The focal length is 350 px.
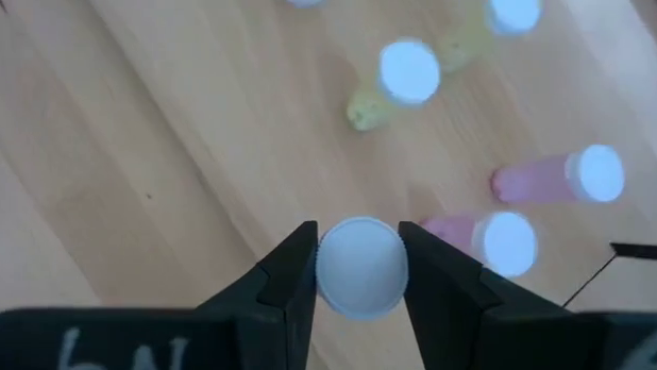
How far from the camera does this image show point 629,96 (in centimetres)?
30.5

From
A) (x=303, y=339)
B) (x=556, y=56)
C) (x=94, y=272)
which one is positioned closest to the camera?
(x=303, y=339)

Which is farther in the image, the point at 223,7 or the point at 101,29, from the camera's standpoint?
the point at 101,29

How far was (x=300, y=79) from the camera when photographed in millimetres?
195

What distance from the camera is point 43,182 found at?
200mm

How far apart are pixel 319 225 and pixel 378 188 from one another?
0.040m

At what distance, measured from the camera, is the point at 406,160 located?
0.203 meters

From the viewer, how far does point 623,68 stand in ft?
1.006

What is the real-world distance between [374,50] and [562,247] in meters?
0.171

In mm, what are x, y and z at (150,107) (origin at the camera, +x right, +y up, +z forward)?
(-113, 49, 217)

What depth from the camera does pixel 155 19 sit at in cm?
18.1

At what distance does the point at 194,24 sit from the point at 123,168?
0.096 metres

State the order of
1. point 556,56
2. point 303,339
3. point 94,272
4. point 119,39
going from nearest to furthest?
point 303,339
point 119,39
point 94,272
point 556,56

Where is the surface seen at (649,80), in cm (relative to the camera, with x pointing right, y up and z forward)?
(29.4, 9.6, 31.1)

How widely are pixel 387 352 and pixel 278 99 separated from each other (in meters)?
0.151

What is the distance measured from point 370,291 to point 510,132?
0.178 metres

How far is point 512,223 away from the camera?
14.4cm

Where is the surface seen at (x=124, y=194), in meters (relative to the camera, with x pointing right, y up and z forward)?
(-0.124, -0.005, 0.209)

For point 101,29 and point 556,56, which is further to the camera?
point 556,56

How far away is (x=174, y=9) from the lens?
184 millimetres

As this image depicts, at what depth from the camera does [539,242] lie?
8.44 inches

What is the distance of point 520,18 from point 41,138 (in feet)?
0.875
